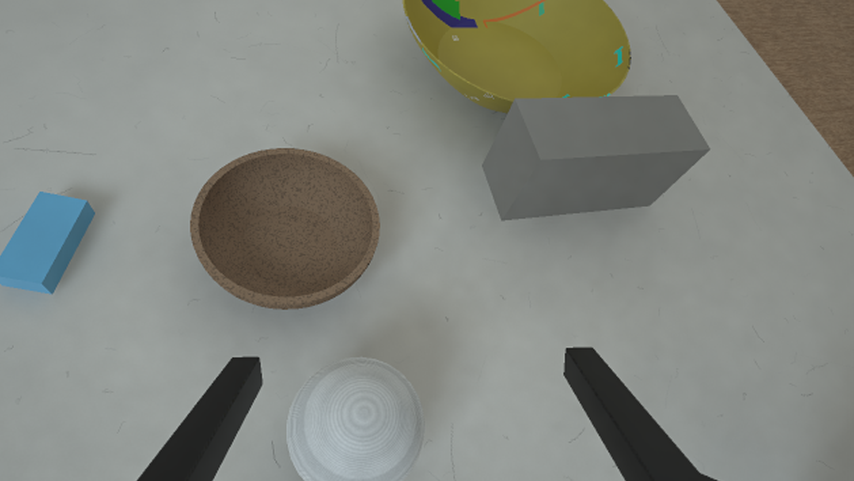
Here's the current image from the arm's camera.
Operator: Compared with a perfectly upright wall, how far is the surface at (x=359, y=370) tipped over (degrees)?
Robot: 49°
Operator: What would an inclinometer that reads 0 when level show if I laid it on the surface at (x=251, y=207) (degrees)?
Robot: 38°
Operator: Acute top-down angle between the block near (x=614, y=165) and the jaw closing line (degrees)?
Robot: 12°
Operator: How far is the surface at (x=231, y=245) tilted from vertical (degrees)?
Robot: 52°
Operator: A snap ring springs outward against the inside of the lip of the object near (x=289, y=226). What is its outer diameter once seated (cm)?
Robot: 8.2 centimetres
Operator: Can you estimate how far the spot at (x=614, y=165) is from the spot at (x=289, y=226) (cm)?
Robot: 18.4 centimetres
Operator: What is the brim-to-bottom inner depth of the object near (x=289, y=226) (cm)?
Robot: 2.6 centimetres
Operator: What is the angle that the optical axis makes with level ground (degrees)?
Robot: 57°
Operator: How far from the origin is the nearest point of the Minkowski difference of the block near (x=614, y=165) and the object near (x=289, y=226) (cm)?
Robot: 8.4 centimetres
